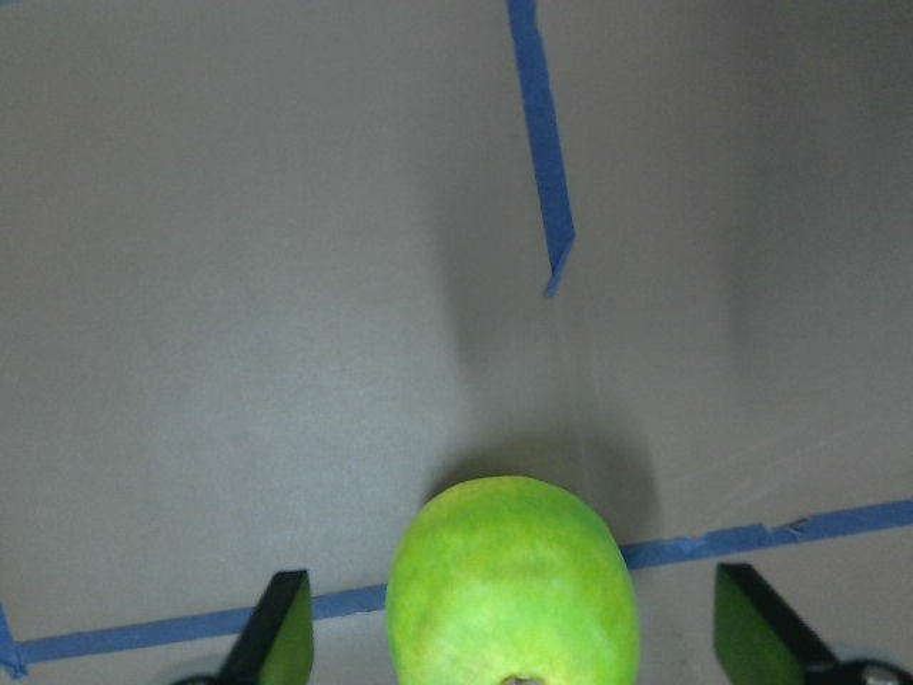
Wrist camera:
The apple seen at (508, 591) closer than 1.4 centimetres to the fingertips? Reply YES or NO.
NO
